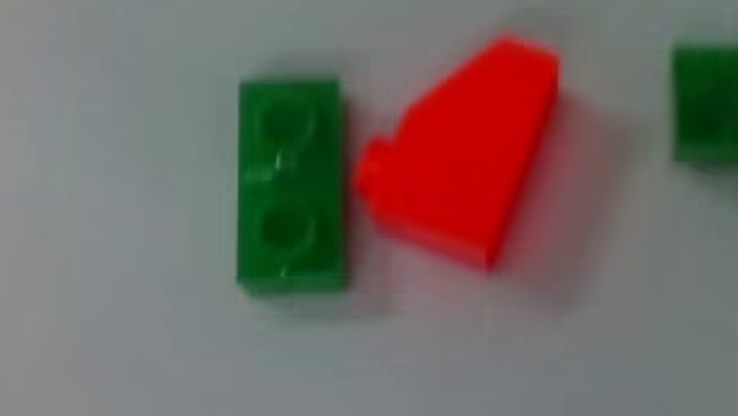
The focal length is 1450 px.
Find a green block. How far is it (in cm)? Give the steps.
Position in the image: (292, 181)
Opposite edges: (292, 78), (292, 292)
Size in the image = 292 - 78 = 214 px
True size ≈ 3.3 cm
Depth = focal length * true size / size in the image = 1450 * 3.3 / 214 = 22.4 cm
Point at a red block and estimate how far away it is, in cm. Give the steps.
Position in the image: (462, 150)
Opposite edges: (415, 244), (495, 38)
Size in the image = sqrt((495 - 415)^2 + (244 - 38)^2) = 221 px
True size ≈ 3.4 cm
Depth = focal length * true size / size in the image = 1450 * 3.4 / 221 = 22.3 cm
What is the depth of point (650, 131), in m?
0.233
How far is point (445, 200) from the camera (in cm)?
21.4
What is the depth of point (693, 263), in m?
0.227
